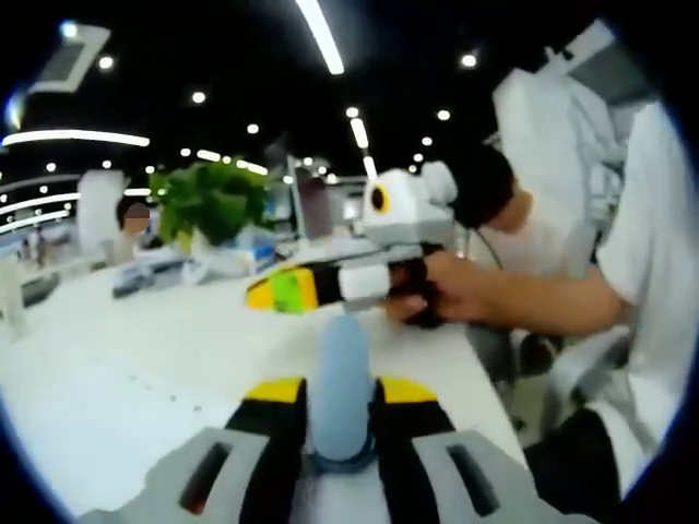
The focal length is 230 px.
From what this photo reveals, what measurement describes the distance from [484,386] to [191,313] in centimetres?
31.7

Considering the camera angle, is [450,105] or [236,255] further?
[450,105]

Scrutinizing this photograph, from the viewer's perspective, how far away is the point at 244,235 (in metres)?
0.47

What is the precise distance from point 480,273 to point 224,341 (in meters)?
0.24

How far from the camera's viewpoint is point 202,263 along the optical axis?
1.257ft

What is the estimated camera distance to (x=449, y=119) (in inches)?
128.55

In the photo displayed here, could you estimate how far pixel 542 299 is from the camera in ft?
0.55

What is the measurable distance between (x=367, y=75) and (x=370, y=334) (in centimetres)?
342.9

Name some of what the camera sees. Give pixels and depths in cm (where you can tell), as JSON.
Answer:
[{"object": "white table", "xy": [131, 360]}, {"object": "green potted plant", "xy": [210, 202], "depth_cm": 38.4}]

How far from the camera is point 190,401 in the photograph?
0.352 feet

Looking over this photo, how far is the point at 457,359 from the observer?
0.16m

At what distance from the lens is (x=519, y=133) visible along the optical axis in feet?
5.51

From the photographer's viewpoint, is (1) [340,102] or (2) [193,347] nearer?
(2) [193,347]

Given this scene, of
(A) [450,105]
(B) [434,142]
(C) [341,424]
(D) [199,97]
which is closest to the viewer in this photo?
(C) [341,424]

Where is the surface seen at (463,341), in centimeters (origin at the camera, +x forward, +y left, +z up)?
(18.3, -10.4, -6.3)

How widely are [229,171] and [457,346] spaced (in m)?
0.52

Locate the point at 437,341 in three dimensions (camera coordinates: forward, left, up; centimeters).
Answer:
(18.8, -7.9, -6.2)

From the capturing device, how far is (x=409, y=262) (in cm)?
17.4
